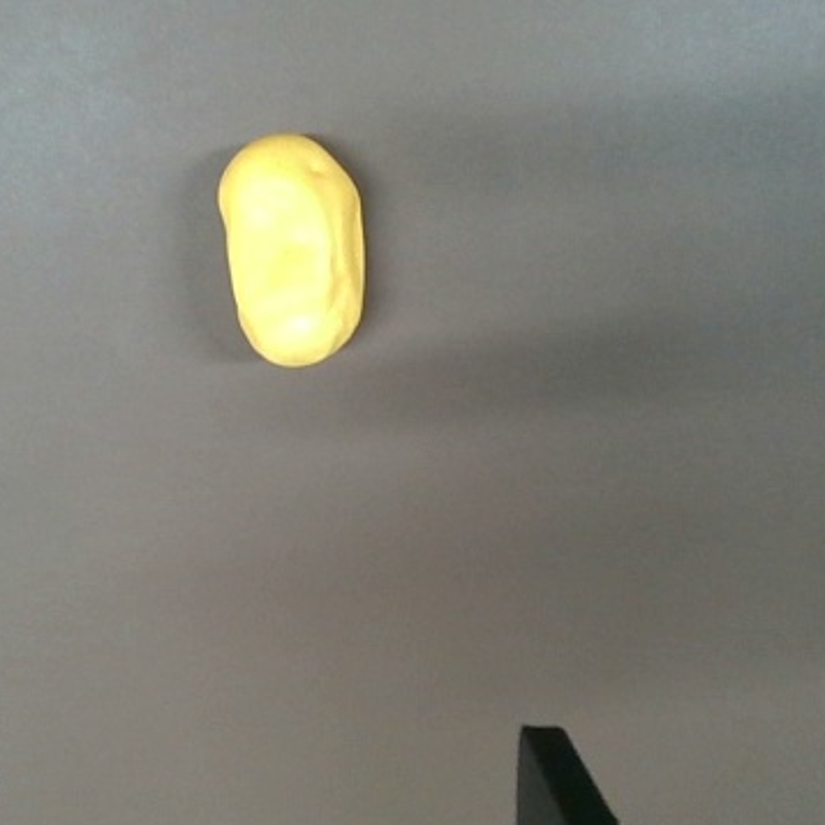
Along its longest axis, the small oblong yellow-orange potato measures 8.8 centimetres.
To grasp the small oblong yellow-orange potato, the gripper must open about 5.3 centimetres.
